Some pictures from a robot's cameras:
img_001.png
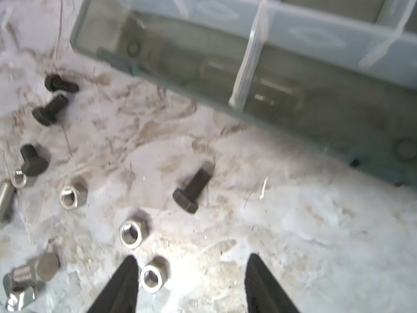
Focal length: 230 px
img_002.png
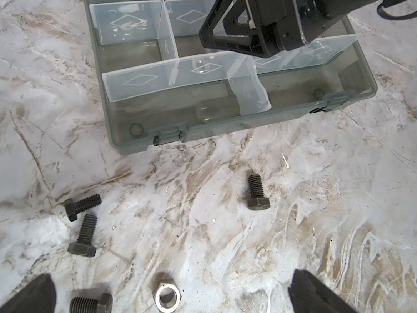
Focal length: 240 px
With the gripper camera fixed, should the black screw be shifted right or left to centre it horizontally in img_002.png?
right
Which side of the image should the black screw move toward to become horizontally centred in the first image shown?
right
